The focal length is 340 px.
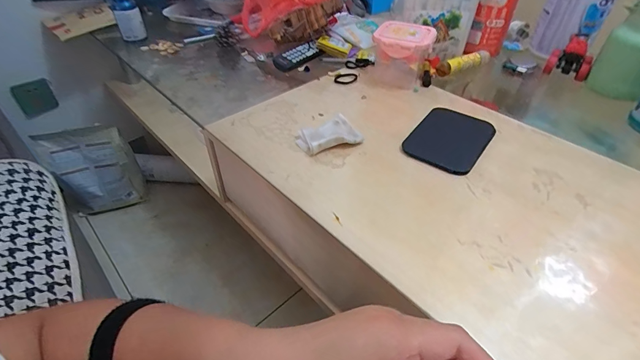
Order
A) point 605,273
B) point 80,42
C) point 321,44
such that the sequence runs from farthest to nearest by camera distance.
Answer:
point 80,42, point 321,44, point 605,273

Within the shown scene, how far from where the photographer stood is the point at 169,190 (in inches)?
46.53

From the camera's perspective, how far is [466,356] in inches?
6.94

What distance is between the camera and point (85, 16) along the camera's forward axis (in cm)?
92.6

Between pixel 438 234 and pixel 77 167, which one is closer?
pixel 438 234

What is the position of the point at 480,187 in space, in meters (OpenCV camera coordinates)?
(0.229, 0.011, 0.492)

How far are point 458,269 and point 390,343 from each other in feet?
0.82

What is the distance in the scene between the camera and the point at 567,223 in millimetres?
438

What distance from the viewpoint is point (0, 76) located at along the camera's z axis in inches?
37.78

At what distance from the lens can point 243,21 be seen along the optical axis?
0.92m

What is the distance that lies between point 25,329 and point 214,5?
996mm

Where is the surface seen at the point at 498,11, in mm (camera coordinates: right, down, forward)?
(393, -372, 757)

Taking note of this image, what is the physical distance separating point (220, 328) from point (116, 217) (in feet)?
3.52

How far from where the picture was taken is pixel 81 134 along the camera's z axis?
3.186ft

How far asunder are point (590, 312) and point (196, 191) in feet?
3.48

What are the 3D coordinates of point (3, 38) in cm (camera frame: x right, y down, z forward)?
(-84.7, -38.0, 92.1)

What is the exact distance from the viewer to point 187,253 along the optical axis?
3.488 ft

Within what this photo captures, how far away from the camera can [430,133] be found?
1.903ft

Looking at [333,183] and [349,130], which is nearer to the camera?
[333,183]

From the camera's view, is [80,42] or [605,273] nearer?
[605,273]

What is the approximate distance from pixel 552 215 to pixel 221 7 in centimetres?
100.0

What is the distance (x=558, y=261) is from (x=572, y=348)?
100 millimetres

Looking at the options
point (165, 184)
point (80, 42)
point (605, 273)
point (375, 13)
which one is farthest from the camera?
point (165, 184)
